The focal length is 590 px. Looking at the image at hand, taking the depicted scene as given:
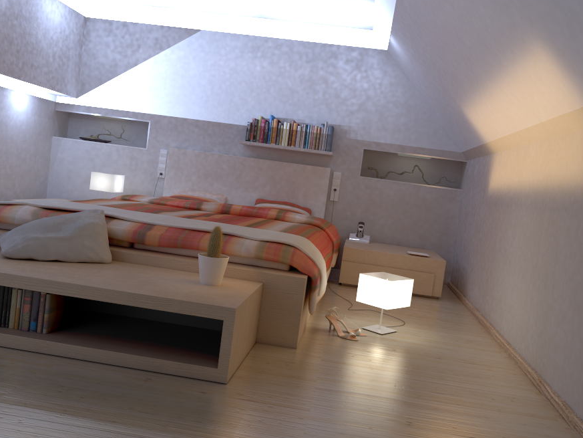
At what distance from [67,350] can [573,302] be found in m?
2.14

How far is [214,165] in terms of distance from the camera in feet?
19.5

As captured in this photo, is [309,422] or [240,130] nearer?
[309,422]

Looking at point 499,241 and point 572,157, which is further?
point 499,241

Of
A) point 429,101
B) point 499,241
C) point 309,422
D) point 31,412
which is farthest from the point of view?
point 429,101

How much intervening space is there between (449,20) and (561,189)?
1.23 m

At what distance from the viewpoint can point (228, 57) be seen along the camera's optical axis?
5974 mm

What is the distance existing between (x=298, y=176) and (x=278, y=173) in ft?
0.66

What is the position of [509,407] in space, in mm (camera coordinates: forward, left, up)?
(2479, -918, -794)

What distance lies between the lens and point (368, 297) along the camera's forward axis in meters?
3.47

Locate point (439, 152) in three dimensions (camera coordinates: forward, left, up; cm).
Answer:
(577, -144, 65)

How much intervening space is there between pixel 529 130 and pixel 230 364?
224 cm

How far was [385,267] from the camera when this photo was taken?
4.94 meters

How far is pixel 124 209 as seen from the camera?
146 inches

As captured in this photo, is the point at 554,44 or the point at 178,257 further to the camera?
the point at 178,257

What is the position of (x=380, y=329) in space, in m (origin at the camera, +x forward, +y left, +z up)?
(3.57, -0.54, -0.67)

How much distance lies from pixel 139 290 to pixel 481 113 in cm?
281

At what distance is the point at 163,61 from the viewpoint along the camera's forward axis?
19.9 feet

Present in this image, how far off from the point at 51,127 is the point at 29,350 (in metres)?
4.27

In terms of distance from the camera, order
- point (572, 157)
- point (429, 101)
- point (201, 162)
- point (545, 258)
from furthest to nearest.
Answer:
1. point (201, 162)
2. point (429, 101)
3. point (545, 258)
4. point (572, 157)

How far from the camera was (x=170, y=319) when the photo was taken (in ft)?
9.60

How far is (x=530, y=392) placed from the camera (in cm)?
272

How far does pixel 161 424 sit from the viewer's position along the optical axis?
191 centimetres
